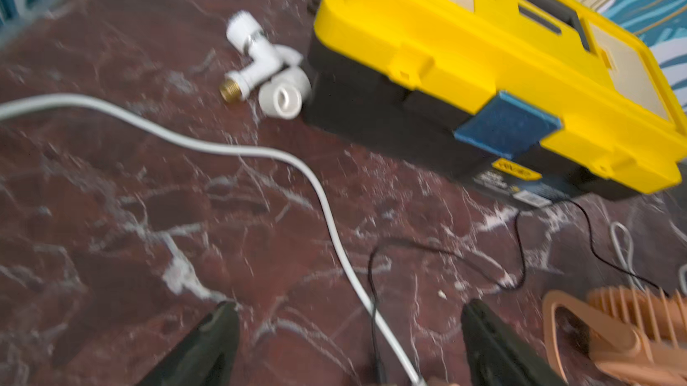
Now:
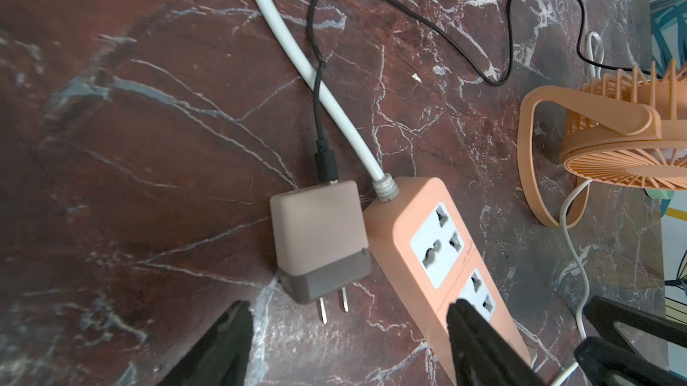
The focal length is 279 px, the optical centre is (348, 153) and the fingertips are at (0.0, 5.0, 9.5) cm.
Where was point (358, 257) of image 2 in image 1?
out of view
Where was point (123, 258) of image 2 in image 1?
out of view
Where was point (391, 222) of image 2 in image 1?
out of view
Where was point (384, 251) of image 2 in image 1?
out of view
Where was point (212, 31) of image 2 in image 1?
[321, 286]
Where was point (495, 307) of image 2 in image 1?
out of view
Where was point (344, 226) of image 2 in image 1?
out of view
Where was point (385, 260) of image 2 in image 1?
out of view
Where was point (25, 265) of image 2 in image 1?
out of view
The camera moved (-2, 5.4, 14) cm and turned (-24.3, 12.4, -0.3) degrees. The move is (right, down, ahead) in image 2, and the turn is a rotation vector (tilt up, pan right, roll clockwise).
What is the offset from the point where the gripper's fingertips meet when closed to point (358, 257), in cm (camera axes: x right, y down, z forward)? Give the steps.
Same point in image 1: out of view, so can't triangulate
Depth ≈ 13.6 cm
Right of the camera ≈ 0.5 cm
Down from the camera ≈ 4.7 cm
Offset = (right, down, depth) − fingertips = (0.5, 4.7, 13.6) − (0.0, 5.0, 9.5) = (0.5, -0.3, 4.1) cm
If I closed now, would that point be between the fingertips? no
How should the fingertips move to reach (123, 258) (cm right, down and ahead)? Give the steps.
Same point in image 1: out of view, so can't triangulate
Depth ≈ 10.9 cm
Right of the camera ≈ -8.8 cm
Down from the camera ≈ 3.9 cm
Offset = (right, down, depth) − fingertips = (-8.8, 3.9, 10.9) − (0.0, 5.0, 9.5) = (-8.8, -1.1, 1.4) cm
If I closed now, would that point be between the fingertips? no
